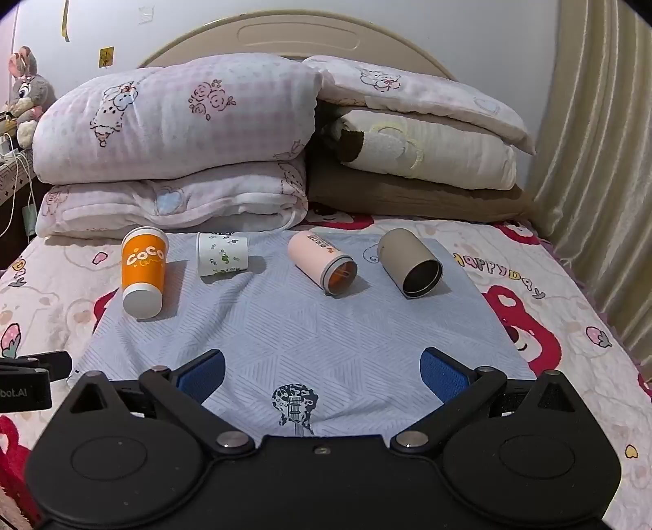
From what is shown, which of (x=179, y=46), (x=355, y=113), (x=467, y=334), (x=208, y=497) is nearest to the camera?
(x=208, y=497)

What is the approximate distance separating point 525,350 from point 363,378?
311 millimetres

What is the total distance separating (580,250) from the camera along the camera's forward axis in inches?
33.87

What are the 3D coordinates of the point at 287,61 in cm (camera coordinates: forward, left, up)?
(46.6, 6.4, 42.6)

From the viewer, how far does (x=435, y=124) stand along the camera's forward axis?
24.35 inches

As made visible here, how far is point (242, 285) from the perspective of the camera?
1.517ft

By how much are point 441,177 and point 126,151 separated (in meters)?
0.705

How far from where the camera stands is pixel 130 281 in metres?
0.369

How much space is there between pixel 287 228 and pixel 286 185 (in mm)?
90

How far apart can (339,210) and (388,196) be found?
0.128m

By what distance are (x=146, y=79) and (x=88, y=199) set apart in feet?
0.892

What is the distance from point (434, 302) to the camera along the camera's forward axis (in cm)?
47.4

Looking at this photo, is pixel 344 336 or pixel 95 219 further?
pixel 95 219

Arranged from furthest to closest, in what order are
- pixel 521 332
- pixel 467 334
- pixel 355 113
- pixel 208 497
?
pixel 355 113, pixel 521 332, pixel 467 334, pixel 208 497

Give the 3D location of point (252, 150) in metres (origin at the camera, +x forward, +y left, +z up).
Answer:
(0.519, 0.129, 0.249)

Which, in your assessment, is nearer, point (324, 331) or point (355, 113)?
point (324, 331)

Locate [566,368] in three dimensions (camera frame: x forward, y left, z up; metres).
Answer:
(0.395, -0.439, -0.151)

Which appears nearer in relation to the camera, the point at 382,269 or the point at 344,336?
the point at 344,336

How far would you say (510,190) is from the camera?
714mm

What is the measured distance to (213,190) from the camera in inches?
21.25

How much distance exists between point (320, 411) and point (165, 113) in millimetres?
540

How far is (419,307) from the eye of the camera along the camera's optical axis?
0.464 m

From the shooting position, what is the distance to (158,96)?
16.53 inches
